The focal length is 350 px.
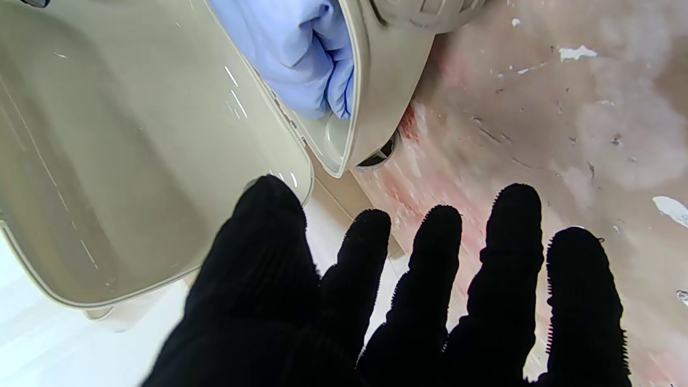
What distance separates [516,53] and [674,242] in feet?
0.326

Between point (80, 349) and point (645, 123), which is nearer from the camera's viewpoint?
point (645, 123)

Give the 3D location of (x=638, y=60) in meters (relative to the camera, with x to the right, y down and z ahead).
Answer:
(0.097, -0.044, 0.108)

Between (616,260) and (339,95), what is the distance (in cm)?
17.0

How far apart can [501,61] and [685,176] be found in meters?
0.085

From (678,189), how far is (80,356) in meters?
0.580

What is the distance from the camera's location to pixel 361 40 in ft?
0.420

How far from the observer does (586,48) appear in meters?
0.121

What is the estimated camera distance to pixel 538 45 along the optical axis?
0.137 m

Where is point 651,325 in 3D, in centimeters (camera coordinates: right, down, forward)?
(14.7, 6.4, 15.5)

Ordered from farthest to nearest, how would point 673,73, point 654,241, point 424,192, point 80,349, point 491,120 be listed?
point 80,349 → point 424,192 → point 491,120 → point 654,241 → point 673,73

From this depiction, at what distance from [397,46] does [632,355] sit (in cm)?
20.3

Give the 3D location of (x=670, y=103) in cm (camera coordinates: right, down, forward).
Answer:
(10.6, -2.9, 10.5)

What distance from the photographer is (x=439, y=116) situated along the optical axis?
22.3cm

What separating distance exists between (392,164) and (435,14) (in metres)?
0.213

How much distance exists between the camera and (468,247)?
0.925 ft

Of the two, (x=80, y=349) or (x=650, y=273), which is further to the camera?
(x=80, y=349)

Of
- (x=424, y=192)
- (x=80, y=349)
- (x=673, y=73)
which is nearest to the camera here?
(x=673, y=73)

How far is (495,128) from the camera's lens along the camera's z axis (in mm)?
183

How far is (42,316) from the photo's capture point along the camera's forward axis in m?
0.435

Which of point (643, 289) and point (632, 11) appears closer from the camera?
point (632, 11)

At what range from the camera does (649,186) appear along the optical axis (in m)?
0.124

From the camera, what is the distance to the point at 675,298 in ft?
0.451
